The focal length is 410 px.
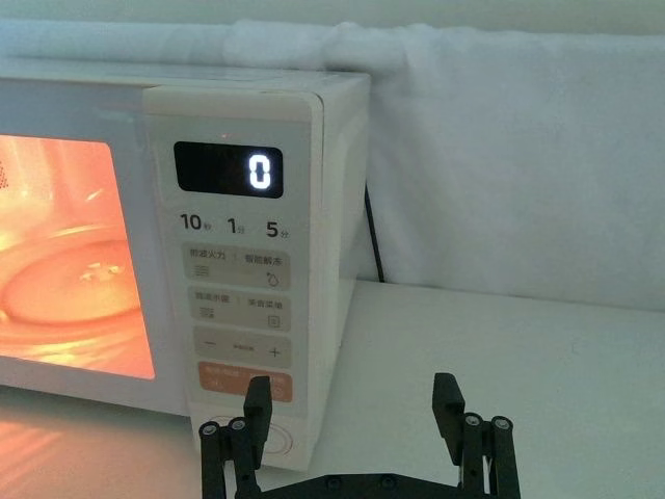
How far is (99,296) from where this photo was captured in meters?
0.388

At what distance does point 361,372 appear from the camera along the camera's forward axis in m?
0.383

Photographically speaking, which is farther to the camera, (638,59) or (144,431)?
(638,59)

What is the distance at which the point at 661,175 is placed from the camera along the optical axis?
1.372ft

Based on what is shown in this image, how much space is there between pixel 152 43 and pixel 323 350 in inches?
15.65

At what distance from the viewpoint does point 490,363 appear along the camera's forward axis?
1.316 feet

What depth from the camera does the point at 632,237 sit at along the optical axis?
45.2cm

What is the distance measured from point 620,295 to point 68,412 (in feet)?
1.923

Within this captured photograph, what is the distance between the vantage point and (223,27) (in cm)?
44.2

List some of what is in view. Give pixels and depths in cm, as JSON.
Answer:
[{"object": "white cloth backdrop", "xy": [519, 156], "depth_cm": 43.6}, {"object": "button", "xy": [284, 442], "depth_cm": 26.2}]

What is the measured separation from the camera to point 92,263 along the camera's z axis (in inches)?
17.37

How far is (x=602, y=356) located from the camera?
41.5 centimetres

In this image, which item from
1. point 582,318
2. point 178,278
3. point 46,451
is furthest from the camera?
point 582,318

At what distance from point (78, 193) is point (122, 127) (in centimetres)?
39.0

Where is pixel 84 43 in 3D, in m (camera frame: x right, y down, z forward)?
(-0.281, -0.238, 0.461)

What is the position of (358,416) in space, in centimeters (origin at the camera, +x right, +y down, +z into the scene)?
(2.3, 13.6, 33.8)

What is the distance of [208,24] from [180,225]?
364 mm

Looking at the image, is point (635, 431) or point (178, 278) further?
point (635, 431)
